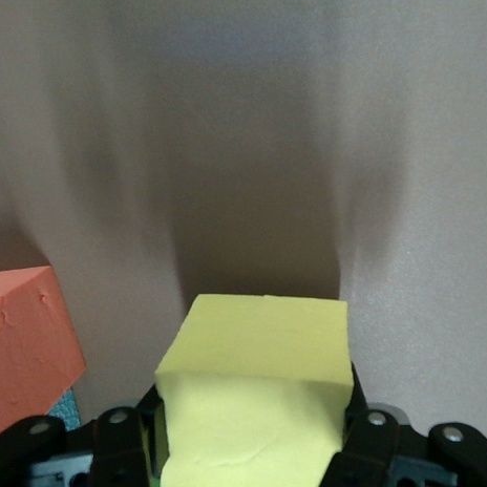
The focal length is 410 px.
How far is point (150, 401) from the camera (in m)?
0.12
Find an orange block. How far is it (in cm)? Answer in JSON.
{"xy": [15, 353], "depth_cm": 16.9}
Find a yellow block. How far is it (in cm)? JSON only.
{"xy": [255, 372], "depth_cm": 12.4}
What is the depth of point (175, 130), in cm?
17.1
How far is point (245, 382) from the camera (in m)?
0.12
